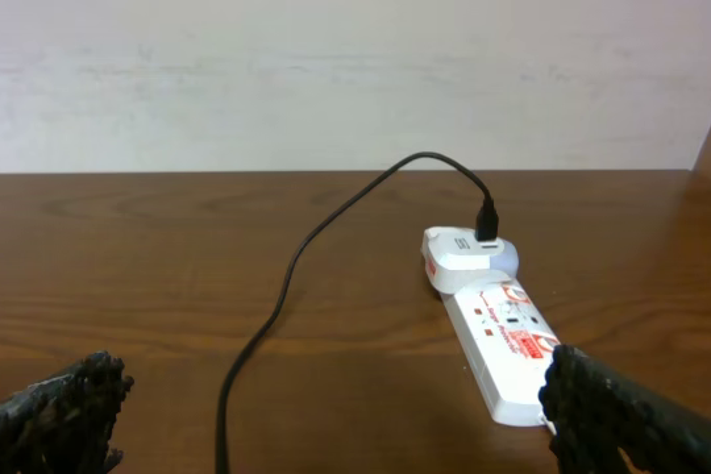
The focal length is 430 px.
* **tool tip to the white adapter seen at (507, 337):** 10 inches.
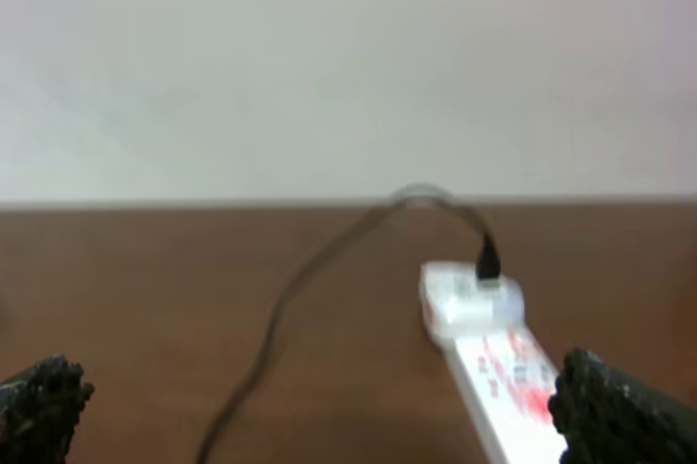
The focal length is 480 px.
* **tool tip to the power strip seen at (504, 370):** 11 inches.
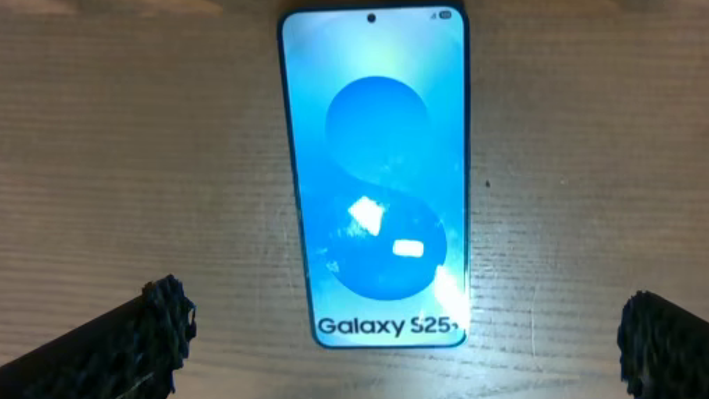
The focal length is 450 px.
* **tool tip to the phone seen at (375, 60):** 4 inches.
